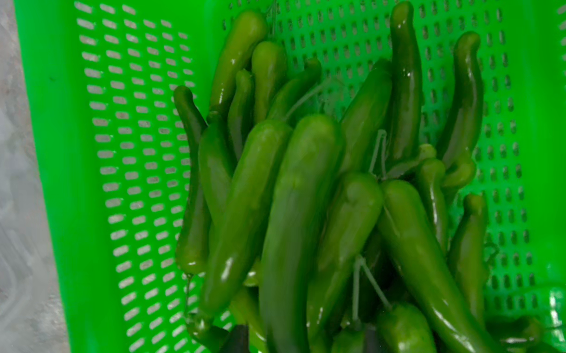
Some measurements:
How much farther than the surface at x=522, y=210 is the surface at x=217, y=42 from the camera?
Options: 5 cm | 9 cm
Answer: 5 cm
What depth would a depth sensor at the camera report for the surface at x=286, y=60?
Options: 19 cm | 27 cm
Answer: 19 cm
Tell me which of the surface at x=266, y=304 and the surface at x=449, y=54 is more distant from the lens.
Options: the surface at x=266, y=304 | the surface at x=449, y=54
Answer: the surface at x=449, y=54
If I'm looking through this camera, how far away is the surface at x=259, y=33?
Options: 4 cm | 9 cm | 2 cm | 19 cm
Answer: 19 cm
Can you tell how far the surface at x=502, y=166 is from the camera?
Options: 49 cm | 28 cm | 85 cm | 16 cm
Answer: 16 cm
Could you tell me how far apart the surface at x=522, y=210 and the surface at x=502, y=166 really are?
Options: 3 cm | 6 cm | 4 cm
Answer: 3 cm
